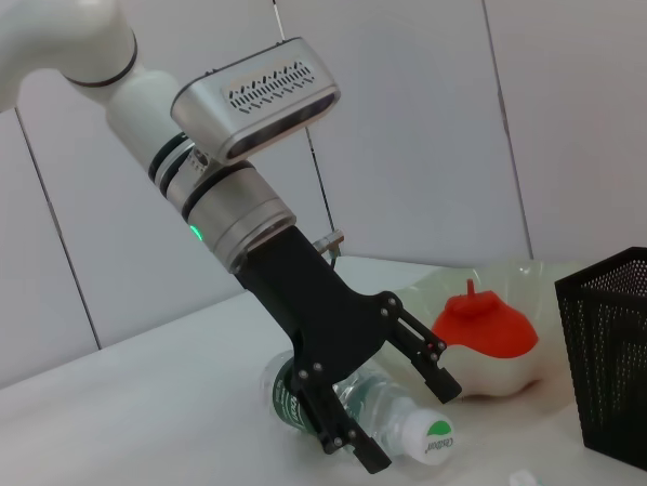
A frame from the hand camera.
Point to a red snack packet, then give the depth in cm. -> Not visible
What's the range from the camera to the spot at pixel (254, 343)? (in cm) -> 76.6
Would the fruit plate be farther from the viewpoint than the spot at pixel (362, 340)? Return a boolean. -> True
